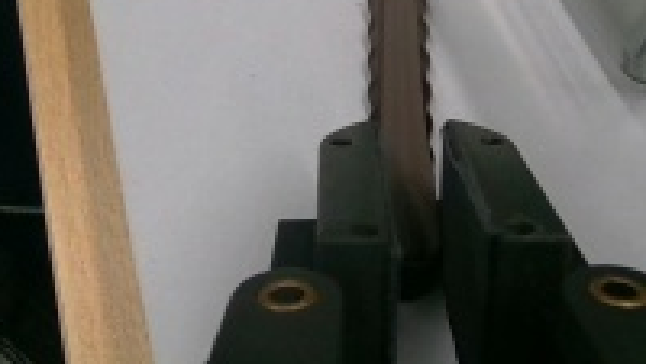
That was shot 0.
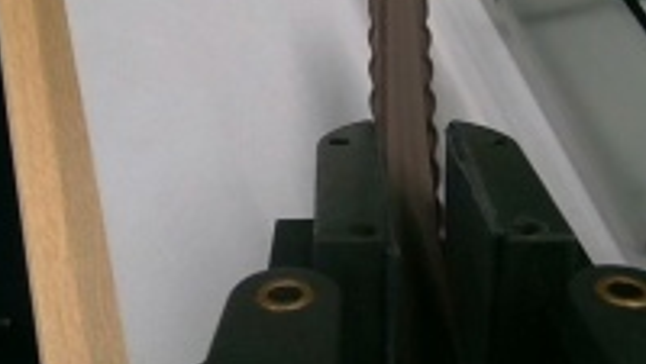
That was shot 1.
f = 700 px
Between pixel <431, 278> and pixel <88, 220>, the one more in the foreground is pixel <431, 278>.
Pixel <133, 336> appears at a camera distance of 12.4 cm.
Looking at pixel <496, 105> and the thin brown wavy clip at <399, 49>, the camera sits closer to the thin brown wavy clip at <399, 49>.
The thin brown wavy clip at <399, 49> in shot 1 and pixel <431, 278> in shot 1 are 4.1 cm apart.
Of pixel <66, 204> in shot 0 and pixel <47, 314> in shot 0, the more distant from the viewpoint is pixel <47, 314> in shot 0.
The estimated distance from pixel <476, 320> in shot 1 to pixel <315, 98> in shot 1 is 8.1 cm.
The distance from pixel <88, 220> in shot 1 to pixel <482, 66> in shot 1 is 8.7 cm.
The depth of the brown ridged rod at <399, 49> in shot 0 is 12.2 cm.
